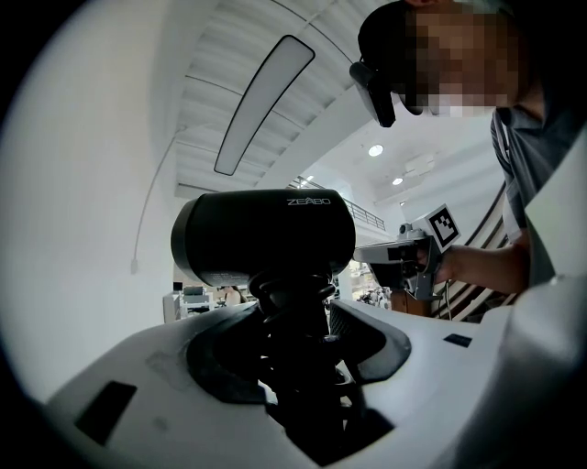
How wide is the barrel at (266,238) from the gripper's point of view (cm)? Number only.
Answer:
6.4
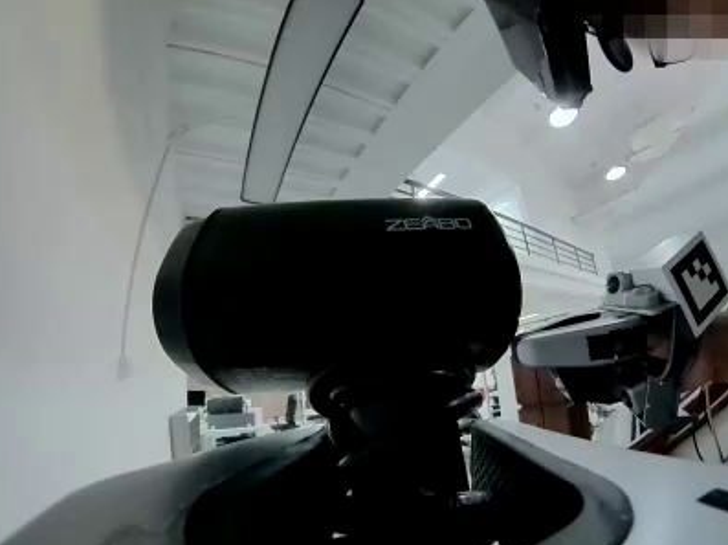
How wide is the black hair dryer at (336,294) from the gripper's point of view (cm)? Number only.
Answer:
6.6
